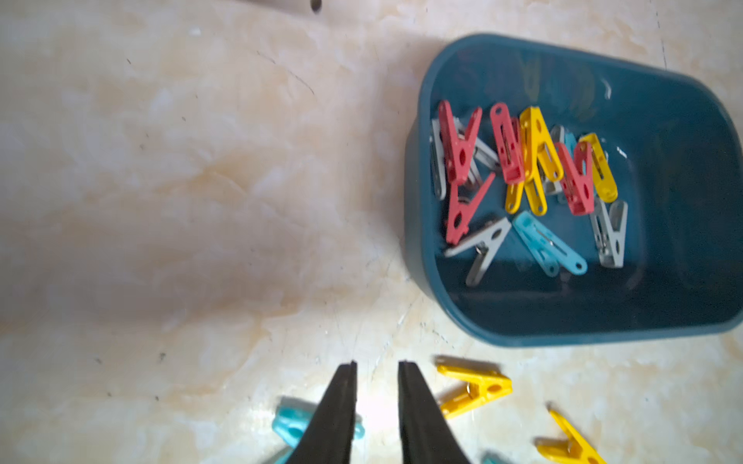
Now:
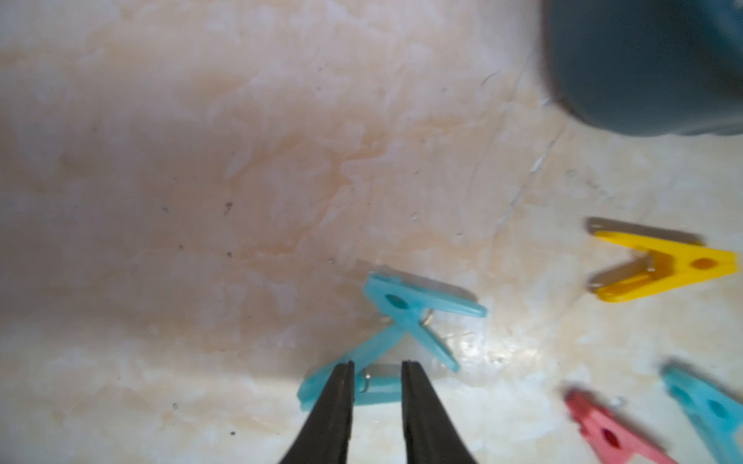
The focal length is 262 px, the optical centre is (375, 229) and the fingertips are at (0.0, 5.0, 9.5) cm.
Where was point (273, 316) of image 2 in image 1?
[191, 451]
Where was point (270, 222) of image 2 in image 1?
[198, 368]
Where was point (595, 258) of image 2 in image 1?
[438, 382]
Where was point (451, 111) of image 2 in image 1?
[345, 283]
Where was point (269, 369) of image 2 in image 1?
out of view
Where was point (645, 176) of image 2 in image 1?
[466, 327]
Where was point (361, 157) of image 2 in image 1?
[279, 315]
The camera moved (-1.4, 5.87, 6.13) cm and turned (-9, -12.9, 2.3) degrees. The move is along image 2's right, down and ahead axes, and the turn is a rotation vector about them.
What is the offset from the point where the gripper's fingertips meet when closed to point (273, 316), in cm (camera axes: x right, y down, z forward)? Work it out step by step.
Match in image 1: (191, 451)
Lens distortion: small, but non-square pixels can throw off triangulation
Depth by eye ≈ 12.9 cm
Right of the camera ≈ -5.1 cm
Down from the camera ≈ 4.1 cm
Offset = (right, down, depth) - fingertips = (-5.1, 4.1, 12.9) - (0.0, 5.0, 9.5) = (-5.1, -0.9, 3.4) cm
Between the fingers? no
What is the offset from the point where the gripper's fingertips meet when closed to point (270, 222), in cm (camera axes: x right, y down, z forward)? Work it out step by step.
Match in image 1: (198, 368)
Lens distortion: small, but non-square pixels can throw off triangulation
Depth by eye ≈ 12.8 cm
Right of the camera = (x - centre x) * depth / focal length = (270 - 375) * 12.8 / 262 = -5.1 cm
Down from the camera = (y - centre y) * depth / focal length = (222 - 229) * 12.8 / 262 = -0.3 cm
Offset = (right, down, depth) - fingertips = (-5.1, -0.3, 12.8) - (0.0, 5.0, 9.5) = (-5.1, -5.3, 3.3) cm
Between the fingers? no
